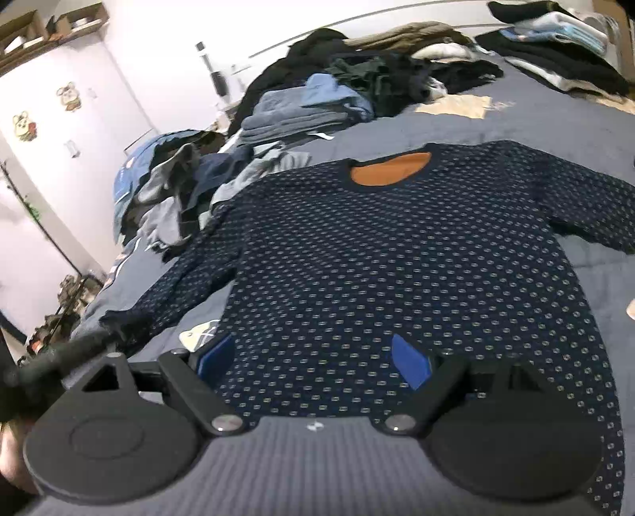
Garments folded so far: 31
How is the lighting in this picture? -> Bright, with very pale white areas
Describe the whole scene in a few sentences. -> A dark long-sleeved top with a small light pattern is spread out flat on a grey cover. Behind it are piles of clothes, some folded and some heaped loosely. A black and grey gripper with blue pads reaches in from the bottom, and white doors stand at the left.
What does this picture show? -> It shows a gripper in front of a dark patterned long-sleeved top laid out on a grey cover, with piles of clothes behind it.
Depth estimate for point x=138, y=52, please. In inches, please. Reply in plain English. -> The camera is separated from point x=138, y=52 by 58.9 inches.
Is the distance from the camera to the grey bed at x=496, y=127 greater than the distance to point x=187, y=80? -> nope
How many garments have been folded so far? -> So far, 31 garments have been folded.
In three-dimensional space, how far apart are the grey bed at x=496, y=127 and point x=105, y=448? In inches, please. Reply in plain English. -> Measured point to point, the grey bed at x=496, y=127 and point x=105, y=448 are 26.7 inches apart.
